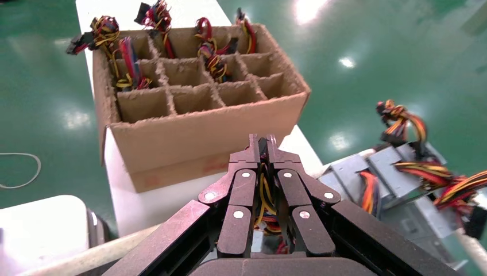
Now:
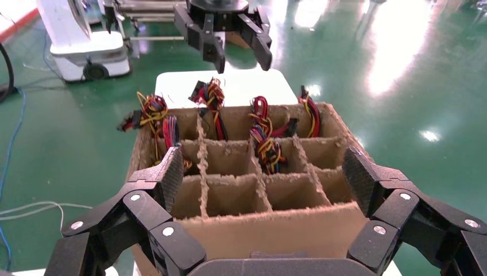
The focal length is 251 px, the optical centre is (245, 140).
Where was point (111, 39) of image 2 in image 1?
out of view
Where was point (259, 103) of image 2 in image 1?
[203, 24]
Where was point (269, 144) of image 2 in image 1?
[216, 59]
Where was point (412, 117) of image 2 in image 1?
[332, 43]
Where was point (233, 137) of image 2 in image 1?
[182, 56]
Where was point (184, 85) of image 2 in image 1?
[112, 11]
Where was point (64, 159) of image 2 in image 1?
out of view
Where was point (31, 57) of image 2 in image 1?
out of view
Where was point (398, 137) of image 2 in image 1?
[320, 62]
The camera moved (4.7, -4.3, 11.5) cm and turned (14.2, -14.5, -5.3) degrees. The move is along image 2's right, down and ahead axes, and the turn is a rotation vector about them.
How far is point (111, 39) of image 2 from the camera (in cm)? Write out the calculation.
In image 1: out of view, so can't triangulate
Depth ≈ 227.4 cm
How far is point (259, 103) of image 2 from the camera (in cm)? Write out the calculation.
In image 1: (203, 24)
Lens distortion: small
With the camera's turn undone = (203, 24) rotated by (-14.2, 14.5, 5.3) degrees = (275, 93)
Parallax in x = 275 − 259 = 16 px
Pixels from centre = 275 − 245 = 30 px
Depth = (focal length × move right − pixels from centre × move ahead) ÷ parallax = (251 × 4.7 − 30 × 11.5) ÷ 16 = (1179.7 − 345) ÷ 16 = 834.7 ÷ 16 = 52.2 cm
